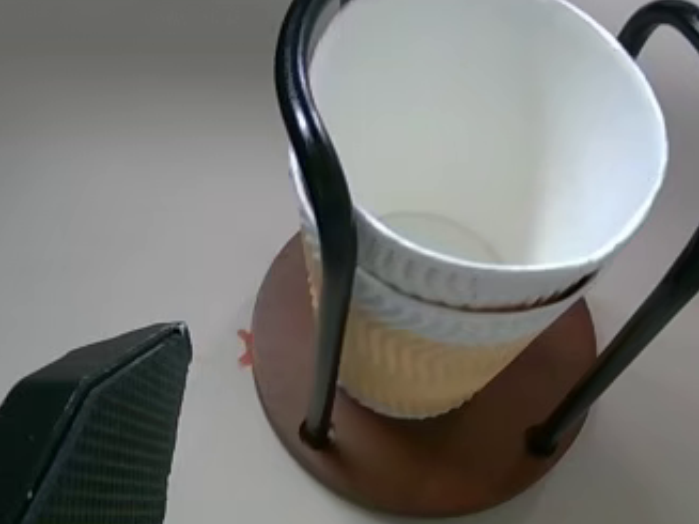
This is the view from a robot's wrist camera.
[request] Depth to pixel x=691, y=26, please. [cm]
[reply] It's 15.8 cm away.
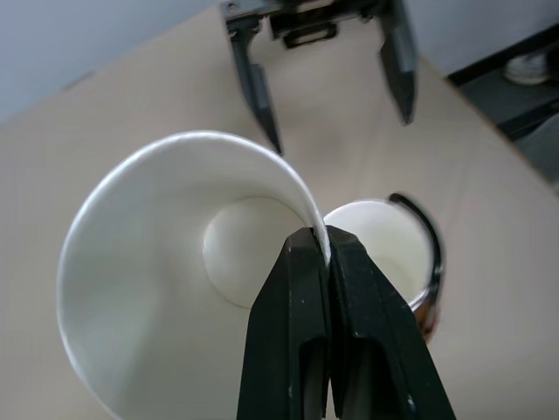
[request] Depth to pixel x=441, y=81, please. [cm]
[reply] It's 36.1 cm away.
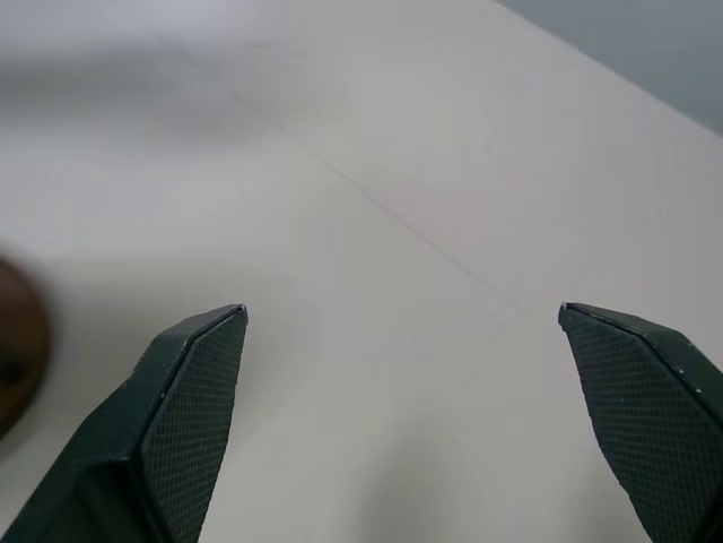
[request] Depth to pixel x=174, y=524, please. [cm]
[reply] It's 6.4 cm away.
